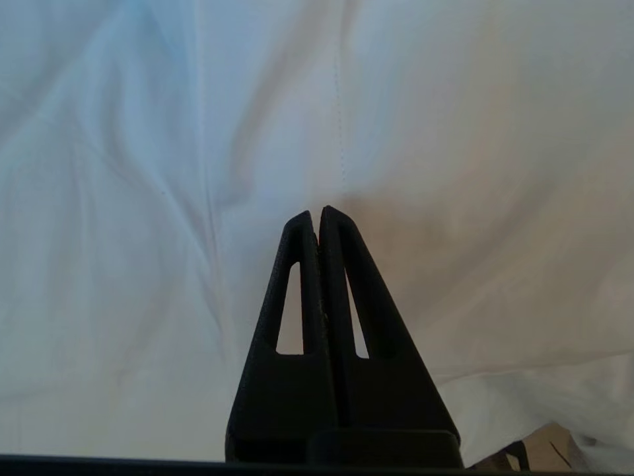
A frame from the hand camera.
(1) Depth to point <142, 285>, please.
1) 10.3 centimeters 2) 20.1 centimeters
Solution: 2
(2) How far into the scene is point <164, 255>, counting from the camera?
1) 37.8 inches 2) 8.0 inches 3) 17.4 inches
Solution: 2
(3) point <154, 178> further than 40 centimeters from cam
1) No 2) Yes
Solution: 1
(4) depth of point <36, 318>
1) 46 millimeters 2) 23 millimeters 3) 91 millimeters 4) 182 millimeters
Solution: 4
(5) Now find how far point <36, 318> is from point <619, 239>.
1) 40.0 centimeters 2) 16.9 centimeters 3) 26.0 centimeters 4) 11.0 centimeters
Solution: 3
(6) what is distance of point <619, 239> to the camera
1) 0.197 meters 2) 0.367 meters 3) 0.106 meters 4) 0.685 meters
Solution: 1
